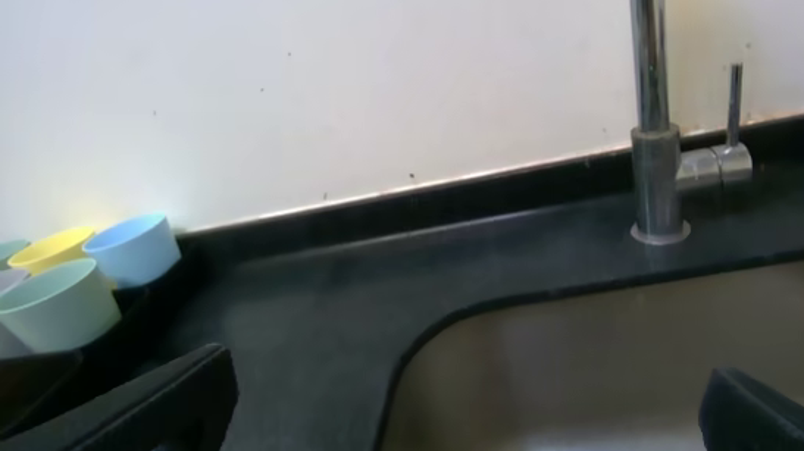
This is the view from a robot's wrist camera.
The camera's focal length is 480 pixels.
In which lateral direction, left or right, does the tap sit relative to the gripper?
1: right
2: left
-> 1: right
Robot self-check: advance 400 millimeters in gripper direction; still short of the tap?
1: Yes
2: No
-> 2: No
